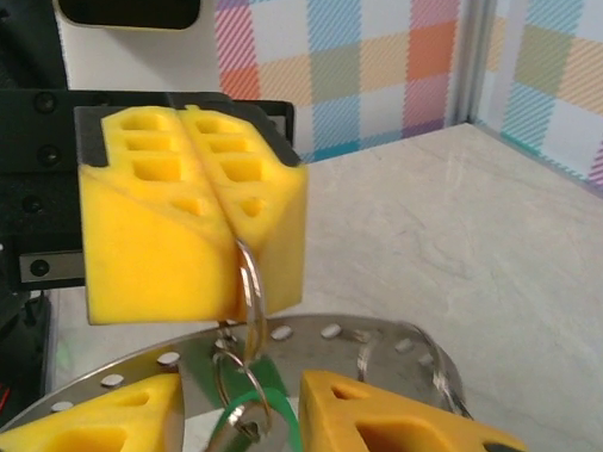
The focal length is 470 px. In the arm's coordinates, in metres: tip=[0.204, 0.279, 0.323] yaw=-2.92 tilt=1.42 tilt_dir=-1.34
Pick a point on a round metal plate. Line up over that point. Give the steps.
Round metal plate: pixel (322, 340)
Where the gripper would land: (240, 398)
Offset right in the picture ~ 0.019 m
Offset up in the picture ~ 0.014 m
Picture right, in the arm's axes = (cos(yaw), sin(yaw)) = (cos(-2.92), sin(-2.92)) = (-0.976, -0.220)
Picture up, in the arm's axes = (-sin(yaw), cos(yaw)) = (0.220, -0.976)
Move = offset right * picture right + offset up * picture up = 0.019 * (-0.976, -0.220) + 0.014 * (0.220, -0.976) = (-0.015, -0.018) m
Goal = tip + move = (0.204, 0.279) + (-0.015, -0.018) = (0.189, 0.261) m
Length of the move = sqrt((-0.015)**2 + (-0.018)**2) = 0.023 m
Lined up before moving (within 0.02 m)? 0.023 >= 0.02, so no
